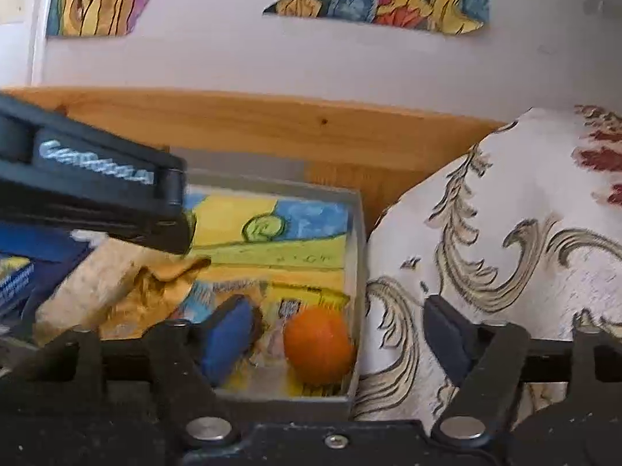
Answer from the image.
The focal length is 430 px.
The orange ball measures 3.1 cm across.
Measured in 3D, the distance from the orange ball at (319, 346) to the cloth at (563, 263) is 11.8 cm.
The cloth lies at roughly 17.9 cm from the camera.
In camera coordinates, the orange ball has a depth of 18.4 cm.
